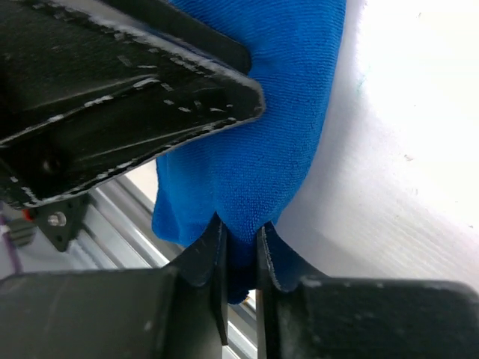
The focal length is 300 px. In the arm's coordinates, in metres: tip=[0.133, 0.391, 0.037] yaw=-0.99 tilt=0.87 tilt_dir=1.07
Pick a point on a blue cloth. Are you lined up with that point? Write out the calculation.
Blue cloth: at (243, 172)
Spot straight below the gripper: (266, 208)
Gap right in the picture: about 0.014 m (as if seen from straight overhead; perspective puts the point's pixel left of the landing spot)
Gap up in the picture: about 0.027 m
Picture right, in the arm's axes = (cos(yaw), sin(yaw)) = (cos(-0.99), sin(-0.99)) = (0.549, -0.836)
Picture up, in the arm's axes = (-sin(yaw), cos(yaw)) = (0.836, 0.549)
Move = gap right * picture right + gap up * picture up = 0.014 * (0.549, -0.836) + 0.027 * (0.836, 0.549) = (0.030, 0.003) m
New position = tip + move = (0.133, 0.391) + (0.030, 0.003) = (0.163, 0.394) m
Distance to move = sqrt(0.030^2 + 0.003^2) = 0.030 m
Lined up (within 0.02 m)? 0.030 >= 0.02, so no
